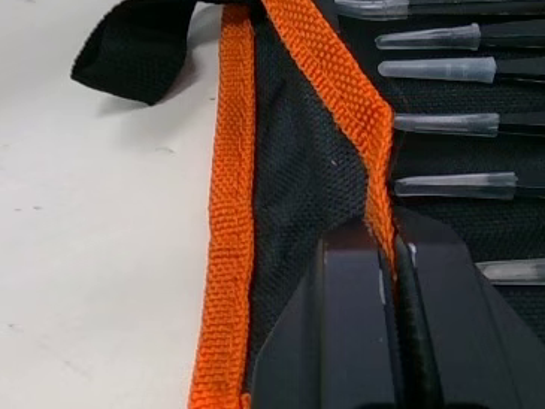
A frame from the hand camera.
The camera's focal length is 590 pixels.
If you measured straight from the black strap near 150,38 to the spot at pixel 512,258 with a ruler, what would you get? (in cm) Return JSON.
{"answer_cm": 10.0}
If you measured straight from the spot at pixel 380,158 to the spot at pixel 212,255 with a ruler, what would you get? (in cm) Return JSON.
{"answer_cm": 3.8}
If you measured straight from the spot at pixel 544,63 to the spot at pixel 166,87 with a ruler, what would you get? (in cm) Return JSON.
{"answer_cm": 9.1}
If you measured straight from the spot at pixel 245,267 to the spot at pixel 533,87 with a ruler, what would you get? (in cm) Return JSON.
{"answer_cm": 7.8}
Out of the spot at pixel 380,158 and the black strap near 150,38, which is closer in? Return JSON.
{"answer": "spot at pixel 380,158"}
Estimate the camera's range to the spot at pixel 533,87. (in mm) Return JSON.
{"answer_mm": 130}
